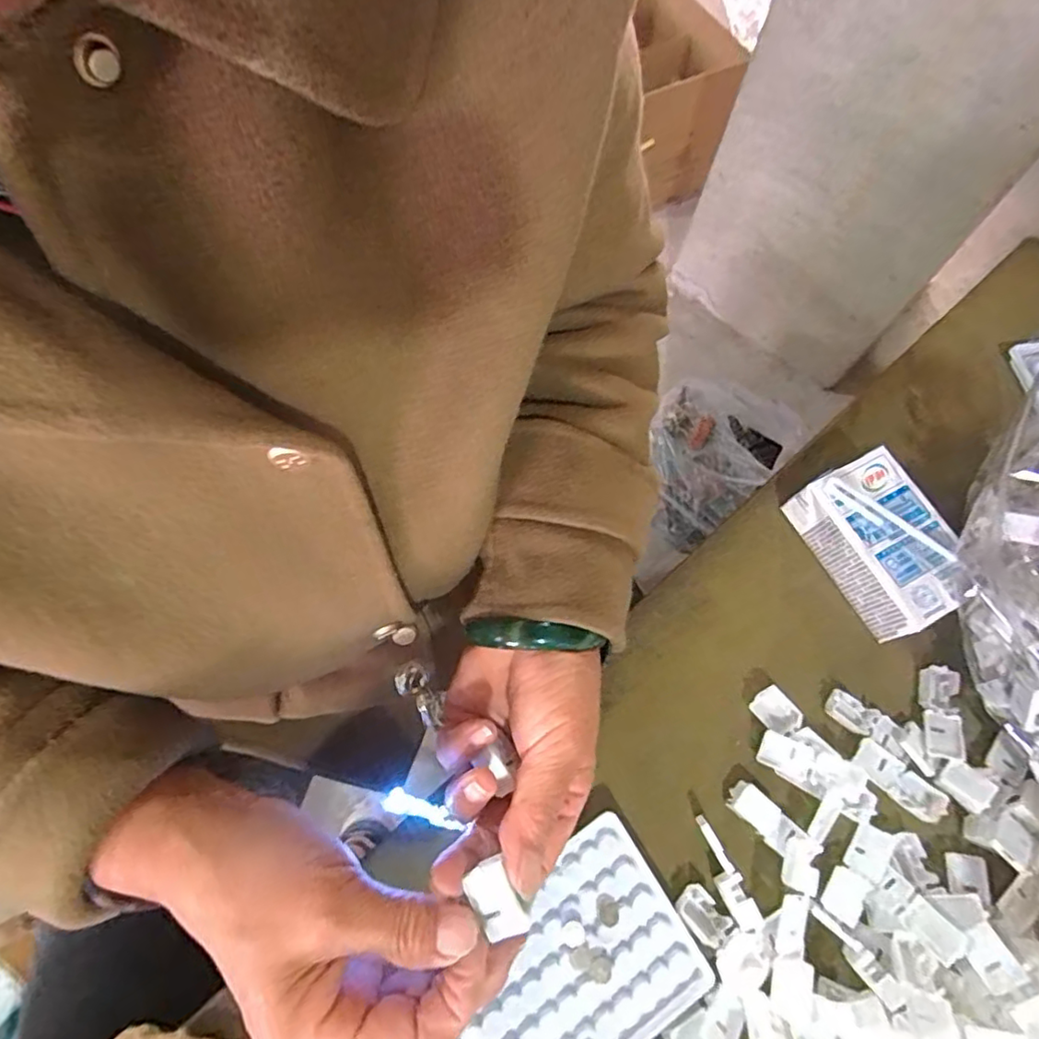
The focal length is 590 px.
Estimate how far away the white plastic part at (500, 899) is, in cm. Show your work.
Edges: (481, 861), (520, 936)
True size ≈ 3.3 cm
Size in pixels = √((520 − 481)² + (936 − 861)²) = 85 px
Distance = focal length × true size / size in pixels = 590 × 3.3 / 85 = 22.9 cm
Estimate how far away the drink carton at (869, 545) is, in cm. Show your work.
Edges: (830, 471), (939, 620)
True size ≈ 11.9 cm
Size in pixels = √((939 − 830)² + (620 − 471)²) = 185 px
Distance = focal length × true size / size in pixels = 590 × 11.9 / 185 = 38.0 cm
